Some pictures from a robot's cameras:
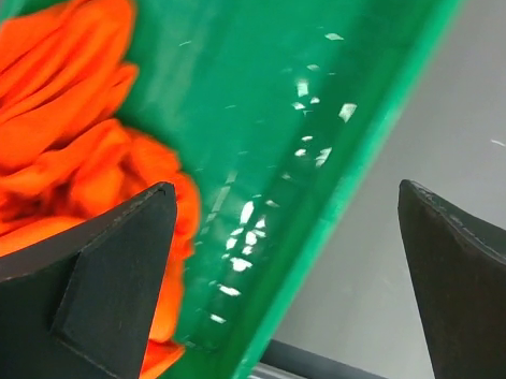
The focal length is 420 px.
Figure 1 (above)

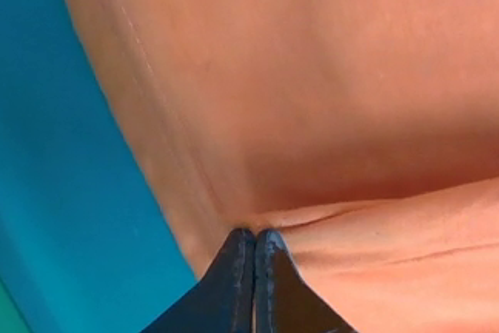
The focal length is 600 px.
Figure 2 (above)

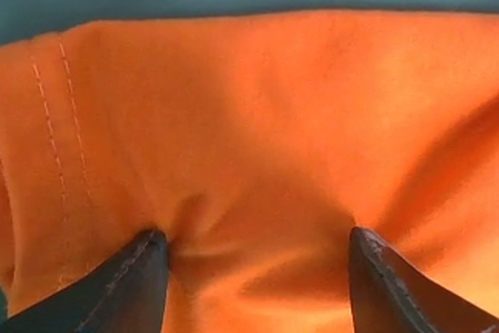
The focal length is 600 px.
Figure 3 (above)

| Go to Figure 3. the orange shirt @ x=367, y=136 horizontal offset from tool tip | right by 0.026 m |
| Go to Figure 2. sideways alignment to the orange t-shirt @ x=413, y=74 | right by 0.040 m |
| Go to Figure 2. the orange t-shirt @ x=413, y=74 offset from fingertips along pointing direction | 0.036 m |
